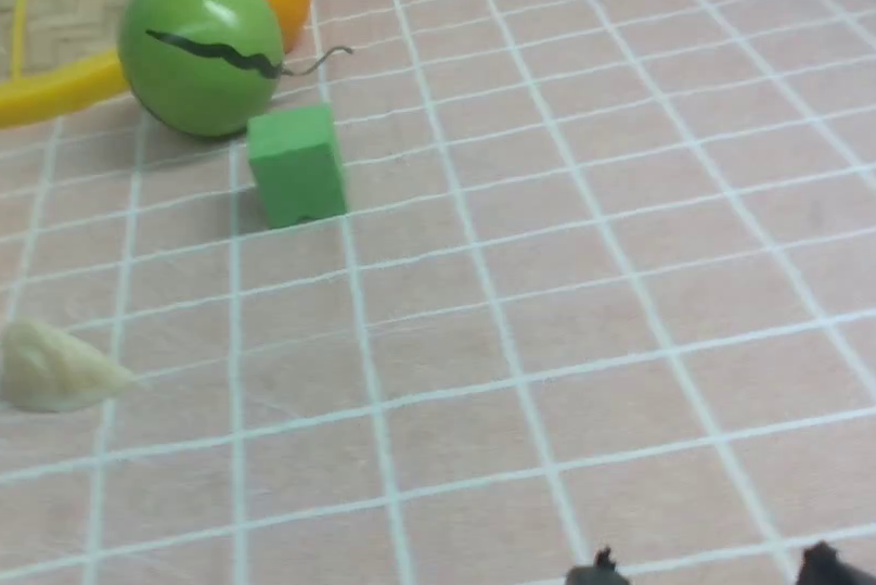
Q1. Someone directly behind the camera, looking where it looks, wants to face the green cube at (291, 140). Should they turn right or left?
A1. left

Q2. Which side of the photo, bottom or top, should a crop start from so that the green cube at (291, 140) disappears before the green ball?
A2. bottom

